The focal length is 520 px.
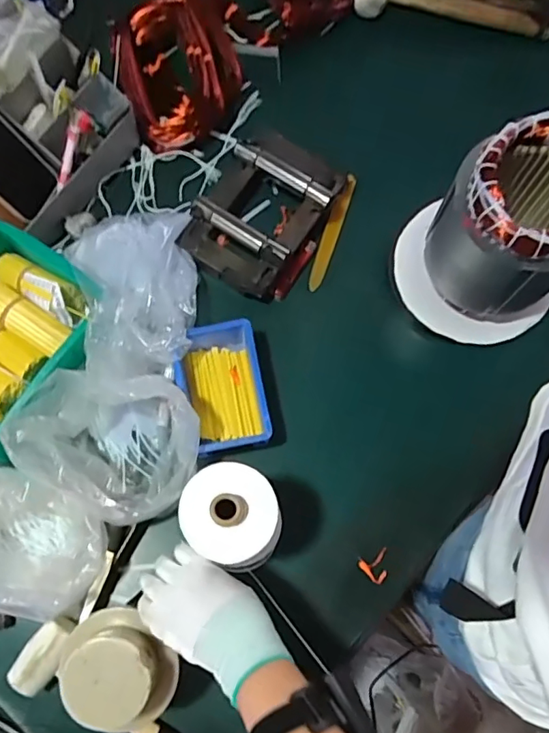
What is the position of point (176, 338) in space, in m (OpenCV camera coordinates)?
(-0.114, -0.025, 0.611)

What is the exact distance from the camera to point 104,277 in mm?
672

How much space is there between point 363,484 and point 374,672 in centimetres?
55.3

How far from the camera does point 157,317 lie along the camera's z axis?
0.647 m

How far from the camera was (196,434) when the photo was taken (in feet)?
1.878

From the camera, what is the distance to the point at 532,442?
433 millimetres

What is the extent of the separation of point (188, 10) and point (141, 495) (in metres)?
0.646

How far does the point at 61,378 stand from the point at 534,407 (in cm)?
47.4

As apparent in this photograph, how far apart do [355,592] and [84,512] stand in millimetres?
317

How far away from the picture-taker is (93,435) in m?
0.629

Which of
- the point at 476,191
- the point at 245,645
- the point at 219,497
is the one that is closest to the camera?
the point at 245,645

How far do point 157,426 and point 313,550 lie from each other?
0.776ft

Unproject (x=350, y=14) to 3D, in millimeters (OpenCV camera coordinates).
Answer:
(102, -473, 847)

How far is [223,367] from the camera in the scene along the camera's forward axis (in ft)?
2.112

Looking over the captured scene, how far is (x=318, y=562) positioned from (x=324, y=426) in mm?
169

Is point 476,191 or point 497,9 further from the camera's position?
point 497,9

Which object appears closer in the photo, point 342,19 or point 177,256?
point 177,256

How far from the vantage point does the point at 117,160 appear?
2.519ft

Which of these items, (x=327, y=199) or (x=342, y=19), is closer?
(x=327, y=199)

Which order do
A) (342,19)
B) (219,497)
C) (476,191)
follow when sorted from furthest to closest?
(342,19), (476,191), (219,497)

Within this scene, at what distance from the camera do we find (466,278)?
0.604 metres

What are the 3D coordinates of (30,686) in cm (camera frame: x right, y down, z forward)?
(-26.3, 34.3, 49.4)

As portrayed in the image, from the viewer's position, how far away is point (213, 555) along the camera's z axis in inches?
17.37
